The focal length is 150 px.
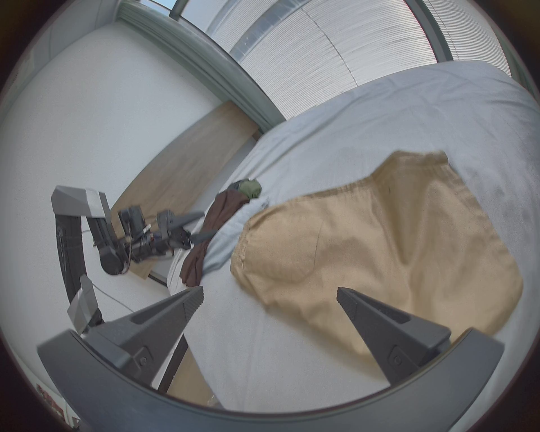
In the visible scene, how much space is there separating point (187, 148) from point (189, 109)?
420mm

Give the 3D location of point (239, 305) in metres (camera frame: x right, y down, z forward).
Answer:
(-0.063, 0.184, 0.272)

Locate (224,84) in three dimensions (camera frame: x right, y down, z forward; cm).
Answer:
(-37.9, -111.9, 94.4)

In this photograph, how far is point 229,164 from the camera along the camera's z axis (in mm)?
1089

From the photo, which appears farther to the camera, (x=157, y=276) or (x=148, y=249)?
(x=157, y=276)

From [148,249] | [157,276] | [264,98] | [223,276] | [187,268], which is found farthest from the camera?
[264,98]

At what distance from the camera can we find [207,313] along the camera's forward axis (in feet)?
1.032

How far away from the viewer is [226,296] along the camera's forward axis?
31.1cm

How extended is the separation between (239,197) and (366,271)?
0.436m

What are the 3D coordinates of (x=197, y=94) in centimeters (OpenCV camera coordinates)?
(-63.9, -107.3, 96.8)

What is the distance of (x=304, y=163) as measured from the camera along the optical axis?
0.443 meters

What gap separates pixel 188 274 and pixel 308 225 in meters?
0.444

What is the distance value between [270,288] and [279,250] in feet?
0.198

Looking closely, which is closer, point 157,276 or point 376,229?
point 376,229

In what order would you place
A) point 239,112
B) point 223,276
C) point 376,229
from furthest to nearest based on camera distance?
point 239,112 → point 223,276 → point 376,229

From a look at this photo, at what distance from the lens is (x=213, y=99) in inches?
42.39

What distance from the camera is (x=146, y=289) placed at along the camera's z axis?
0.694m

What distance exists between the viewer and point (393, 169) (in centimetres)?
16.8

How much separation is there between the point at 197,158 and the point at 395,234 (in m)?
1.096

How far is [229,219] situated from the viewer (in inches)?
18.80

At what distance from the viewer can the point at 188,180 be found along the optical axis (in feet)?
2.843

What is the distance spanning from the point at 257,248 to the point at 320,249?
11.2cm

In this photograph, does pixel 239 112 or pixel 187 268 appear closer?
pixel 187 268
